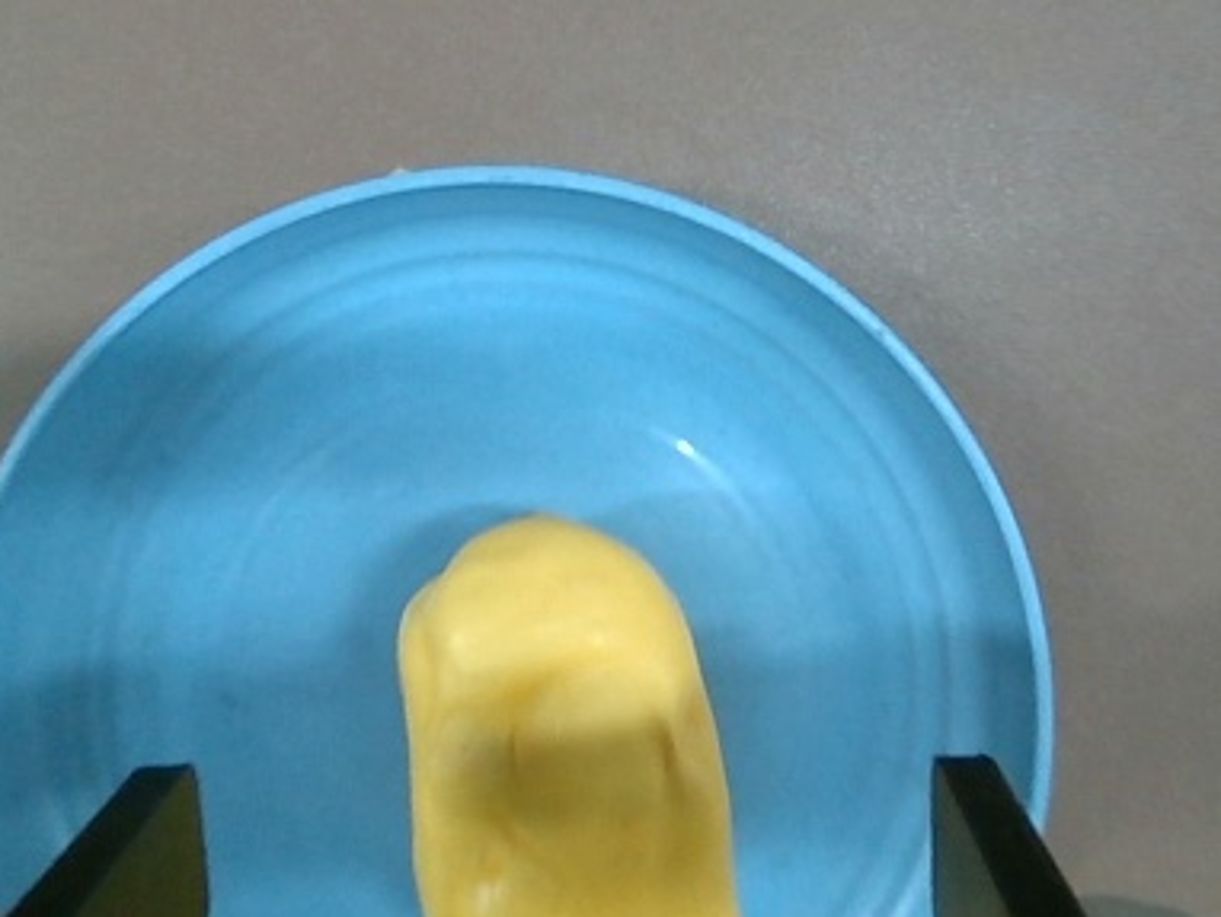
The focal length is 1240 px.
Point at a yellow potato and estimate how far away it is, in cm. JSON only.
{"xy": [570, 829], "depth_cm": 18.5}
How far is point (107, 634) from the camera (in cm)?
22.9
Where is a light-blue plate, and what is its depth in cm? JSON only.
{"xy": [196, 493], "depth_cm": 23.0}
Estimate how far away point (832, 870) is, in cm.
22.8
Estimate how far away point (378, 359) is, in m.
0.23
